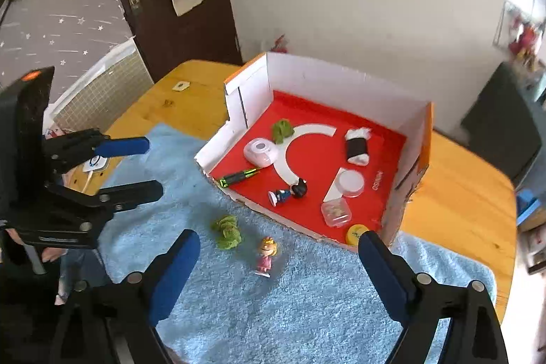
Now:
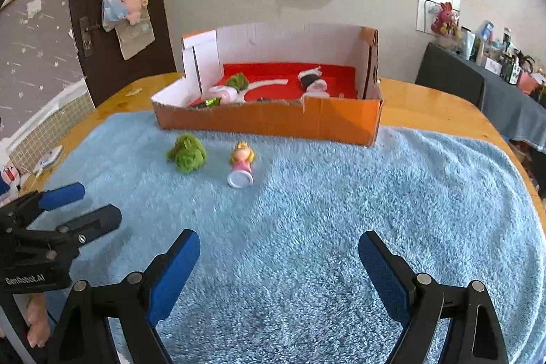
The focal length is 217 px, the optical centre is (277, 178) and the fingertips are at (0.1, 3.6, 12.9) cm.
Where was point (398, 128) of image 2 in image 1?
[409, 239]
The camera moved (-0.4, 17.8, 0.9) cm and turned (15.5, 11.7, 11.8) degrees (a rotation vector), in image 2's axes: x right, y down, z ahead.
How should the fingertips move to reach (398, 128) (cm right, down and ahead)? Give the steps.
Same point in image 1: (409, 239)
Lens distortion: too large to triangulate
Estimated depth ≈ 22.2 cm
Right of the camera ≈ 14.2 cm
Down from the camera ≈ -5.9 cm
From the fingertips = (right, down, depth) − fingertips = (14.2, -5.9, 22.2) − (0.1, 3.6, 12.9) = (14.1, -9.5, 9.3) cm
Between the fingers? no
